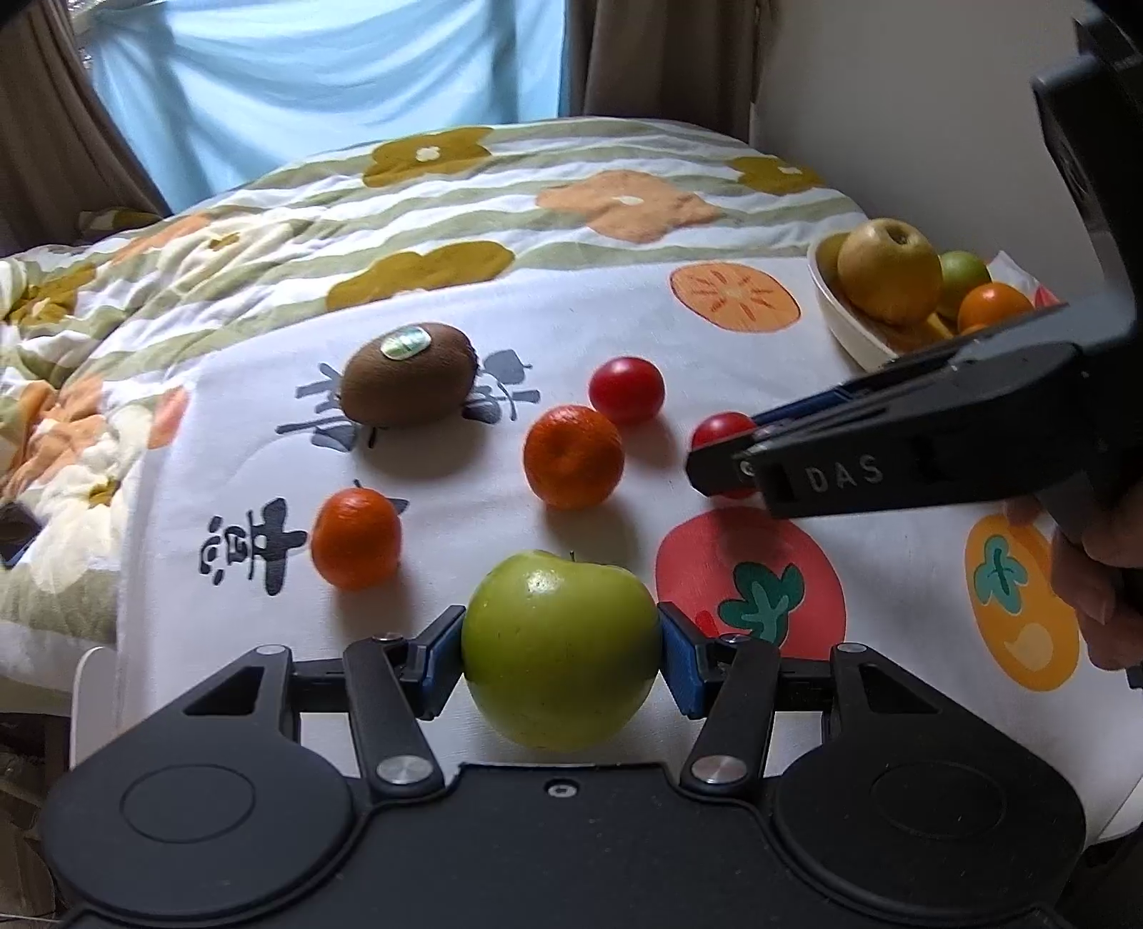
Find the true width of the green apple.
My estimate is 4.9cm.
